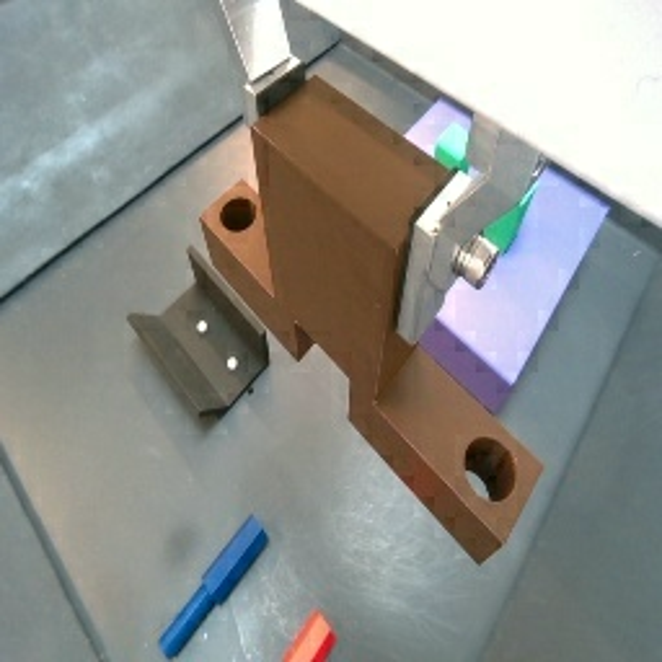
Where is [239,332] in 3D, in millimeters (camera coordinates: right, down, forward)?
(-90, 1, 432)

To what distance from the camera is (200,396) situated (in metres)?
0.384

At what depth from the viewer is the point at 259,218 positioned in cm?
20.2

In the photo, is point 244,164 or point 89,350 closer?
point 89,350

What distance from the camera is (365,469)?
38.4 centimetres

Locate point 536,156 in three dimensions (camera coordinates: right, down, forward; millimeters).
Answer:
(41, -25, 78)

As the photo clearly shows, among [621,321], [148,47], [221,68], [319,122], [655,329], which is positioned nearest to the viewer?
[319,122]

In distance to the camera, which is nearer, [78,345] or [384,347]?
[384,347]

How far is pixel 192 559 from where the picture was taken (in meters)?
0.349

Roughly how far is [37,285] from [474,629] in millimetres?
532

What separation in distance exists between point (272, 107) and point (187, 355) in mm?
329

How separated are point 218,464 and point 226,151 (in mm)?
345

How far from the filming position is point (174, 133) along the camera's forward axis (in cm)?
54.8

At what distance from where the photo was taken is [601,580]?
314mm

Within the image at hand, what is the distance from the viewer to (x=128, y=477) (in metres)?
0.378

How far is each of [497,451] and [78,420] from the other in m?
0.400

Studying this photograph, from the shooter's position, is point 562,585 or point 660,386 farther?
point 660,386

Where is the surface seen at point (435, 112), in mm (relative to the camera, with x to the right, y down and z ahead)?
(147, -215, 527)

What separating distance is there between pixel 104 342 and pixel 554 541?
0.465 m

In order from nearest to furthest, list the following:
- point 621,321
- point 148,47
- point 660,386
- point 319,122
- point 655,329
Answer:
1. point 319,122
2. point 660,386
3. point 655,329
4. point 621,321
5. point 148,47

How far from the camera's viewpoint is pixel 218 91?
22.75 inches

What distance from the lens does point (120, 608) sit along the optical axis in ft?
1.092

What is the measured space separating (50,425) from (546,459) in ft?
1.609
